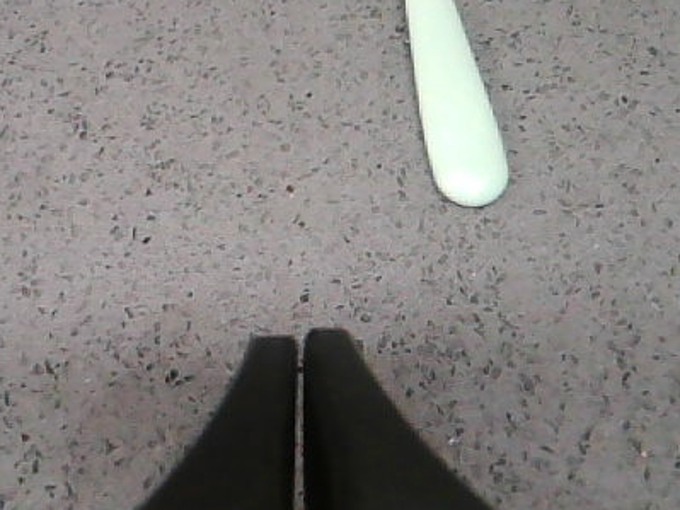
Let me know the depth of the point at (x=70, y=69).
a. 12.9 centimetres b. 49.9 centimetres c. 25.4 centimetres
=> c
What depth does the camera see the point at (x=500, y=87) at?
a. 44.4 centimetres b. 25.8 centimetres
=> b
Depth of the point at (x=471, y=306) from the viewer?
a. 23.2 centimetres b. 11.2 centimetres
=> a
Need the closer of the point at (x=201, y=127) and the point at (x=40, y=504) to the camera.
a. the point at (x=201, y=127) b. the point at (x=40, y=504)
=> b
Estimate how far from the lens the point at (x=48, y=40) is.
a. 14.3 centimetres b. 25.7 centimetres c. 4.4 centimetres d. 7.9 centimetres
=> b
